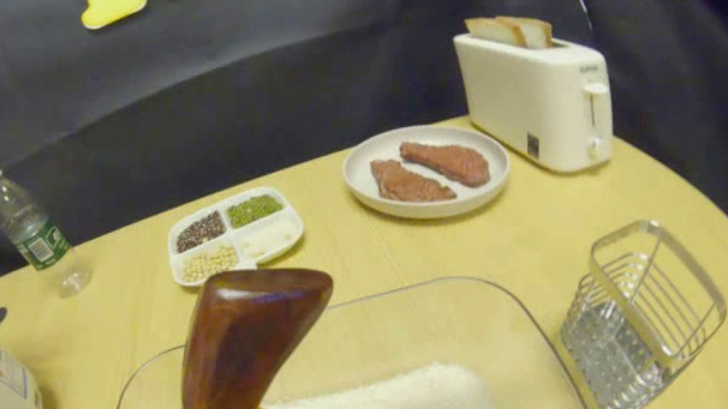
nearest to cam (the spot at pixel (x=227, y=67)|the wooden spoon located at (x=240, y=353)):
the wooden spoon located at (x=240, y=353)
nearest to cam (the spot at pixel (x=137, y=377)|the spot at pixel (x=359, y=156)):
the spot at pixel (x=137, y=377)
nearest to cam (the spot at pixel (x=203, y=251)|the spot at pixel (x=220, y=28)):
the spot at pixel (x=203, y=251)
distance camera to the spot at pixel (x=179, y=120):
56.8 cm
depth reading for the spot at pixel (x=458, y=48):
52.1 cm
